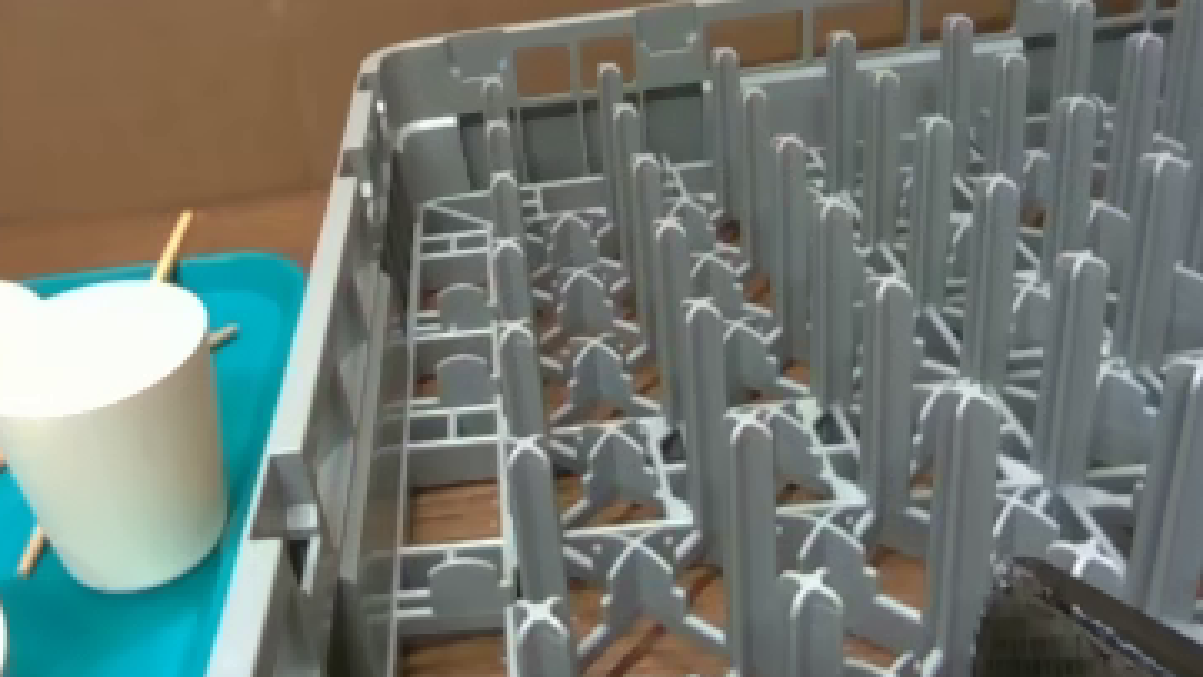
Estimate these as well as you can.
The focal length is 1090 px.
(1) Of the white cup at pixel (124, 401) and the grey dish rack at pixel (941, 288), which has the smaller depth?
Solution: white cup
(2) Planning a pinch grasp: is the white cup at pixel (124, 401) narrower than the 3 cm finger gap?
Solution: nope
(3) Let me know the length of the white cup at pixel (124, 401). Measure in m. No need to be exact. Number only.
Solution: 0.10
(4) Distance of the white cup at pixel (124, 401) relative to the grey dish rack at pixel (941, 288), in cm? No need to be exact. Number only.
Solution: 30
